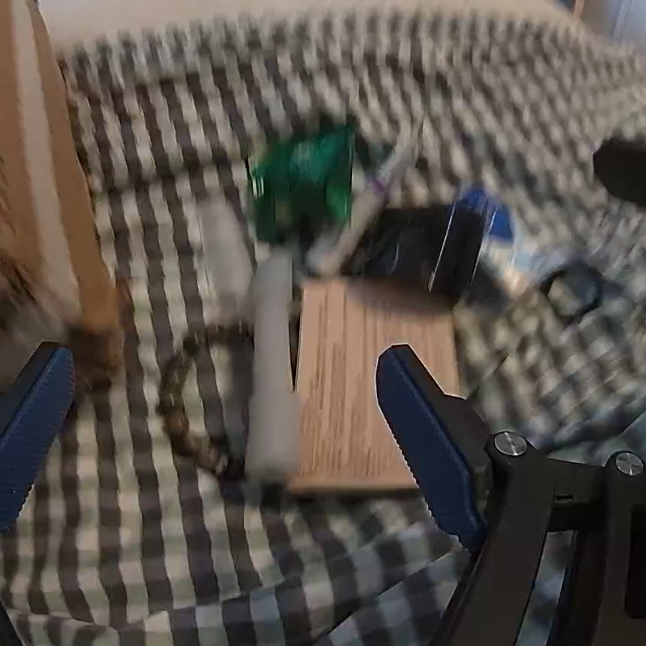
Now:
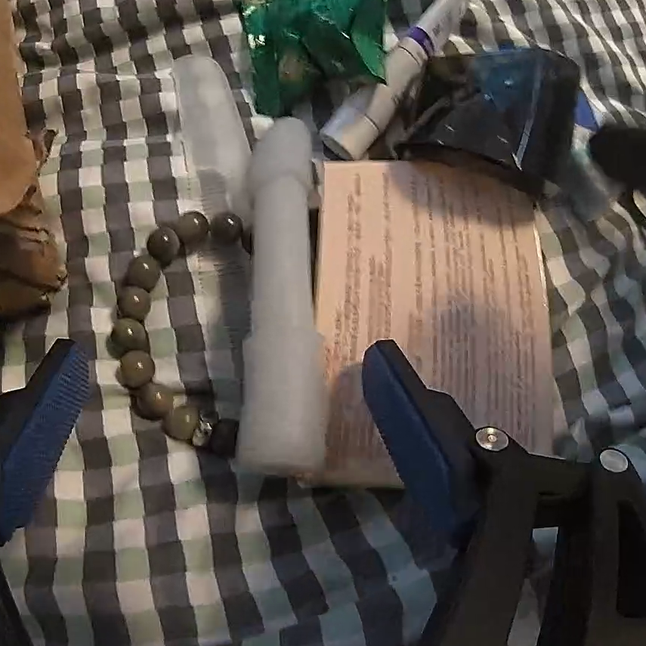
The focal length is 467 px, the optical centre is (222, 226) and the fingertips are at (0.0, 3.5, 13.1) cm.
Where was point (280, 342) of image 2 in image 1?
[272, 401]
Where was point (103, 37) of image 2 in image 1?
[142, 180]
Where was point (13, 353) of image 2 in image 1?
[86, 416]
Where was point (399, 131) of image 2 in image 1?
[362, 255]
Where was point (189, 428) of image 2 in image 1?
[212, 461]
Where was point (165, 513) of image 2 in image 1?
[196, 514]
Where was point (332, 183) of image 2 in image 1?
[308, 297]
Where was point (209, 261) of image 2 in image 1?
[226, 353]
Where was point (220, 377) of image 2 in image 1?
[232, 429]
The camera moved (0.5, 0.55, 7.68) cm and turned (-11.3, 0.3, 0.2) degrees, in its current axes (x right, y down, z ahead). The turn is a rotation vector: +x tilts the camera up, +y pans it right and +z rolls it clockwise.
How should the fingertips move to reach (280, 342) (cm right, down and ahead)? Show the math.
Same point in image 1: (272, 401)
Lens distortion: too large to triangulate
Depth by eye ≈ 11.6 cm
Right of the camera = (x - centre x) * depth / focal length = (280 - 222) * 11.6 / 467 = 1.4 cm
Down from the camera = (y - centre y) * depth / focal length = (342 - 226) * 11.6 / 467 = 2.9 cm
Offset = (right, down, depth) - fingertips = (1.4, 2.9, 11.6) - (0.0, 3.5, 13.1) = (1.4, -0.6, -1.5) cm
Is that point where the fingertips would close? yes
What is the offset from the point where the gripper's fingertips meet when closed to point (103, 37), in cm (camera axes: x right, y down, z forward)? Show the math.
Same point in image 1: (142, 180)
Lens distortion: too large to triangulate
Depth by eye ≈ 20.9 cm
Right of the camera ≈ -5.8 cm
Down from the camera ≈ -9.2 cm
Offset = (right, down, depth) - fingertips = (-5.8, -9.2, 20.9) - (0.0, 3.5, 13.1) = (-5.8, -12.7, 7.8) cm
Is that point where the fingertips would close? no
